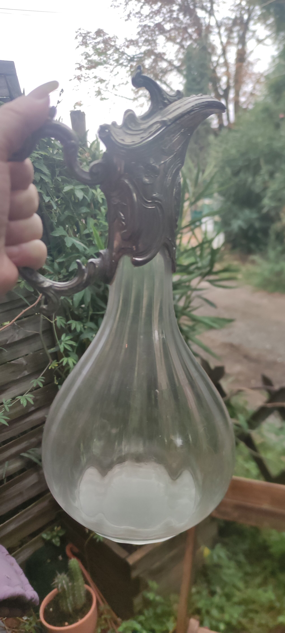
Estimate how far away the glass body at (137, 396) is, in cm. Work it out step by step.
Opposite edges: (125, 255), (127, 543)
Actual size ≈ 19.7 cm
Size in the image = √((127 - 125)² + (543 - 255)²) = 288 px
Focal length ≈ 400 px
Distance = focal length × actual size / size in the image = 400 × 19.7 / 288 = 27.4 cm
